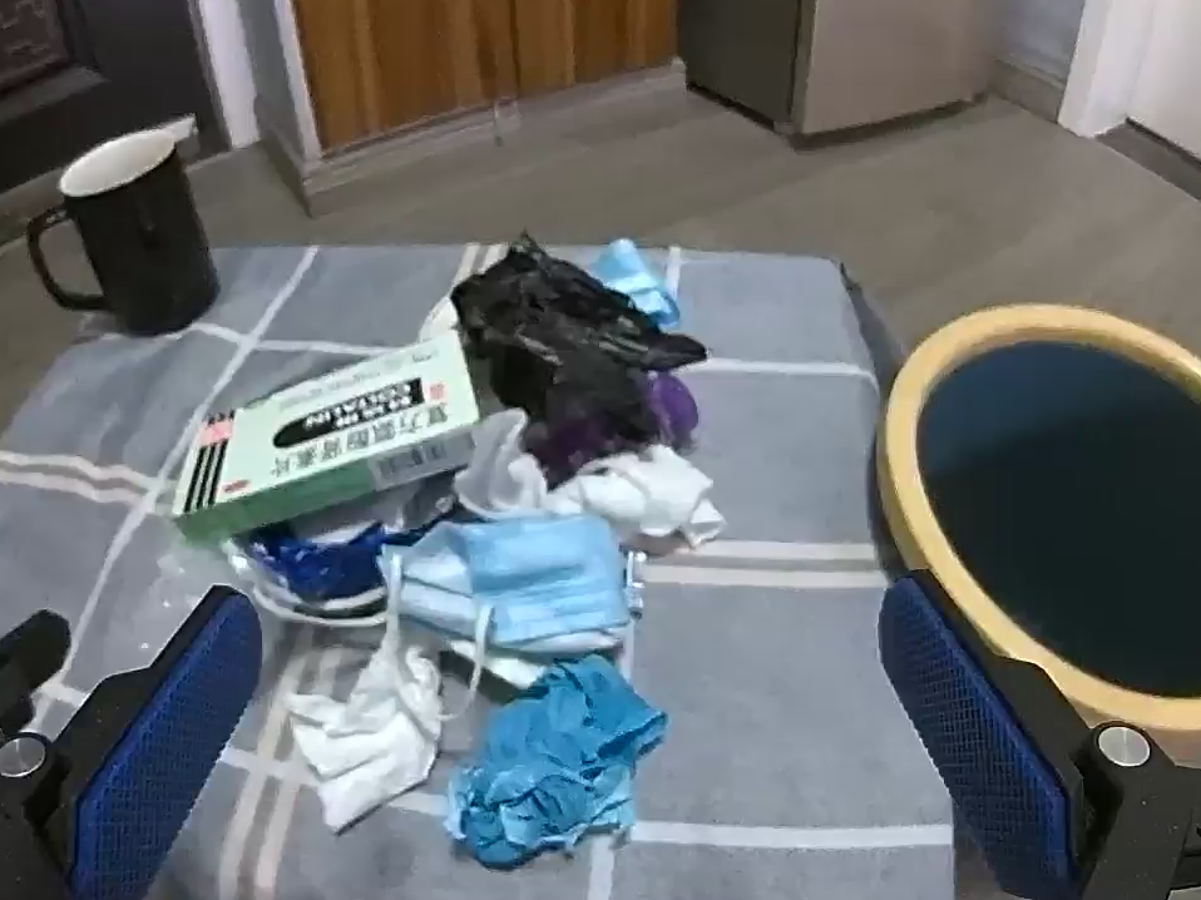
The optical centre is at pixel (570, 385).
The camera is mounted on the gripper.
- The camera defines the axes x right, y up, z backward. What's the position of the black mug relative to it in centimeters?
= (-26.0, 10.0, -39.2)
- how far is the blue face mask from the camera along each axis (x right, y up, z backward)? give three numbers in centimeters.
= (-1.1, -7.5, -26.5)
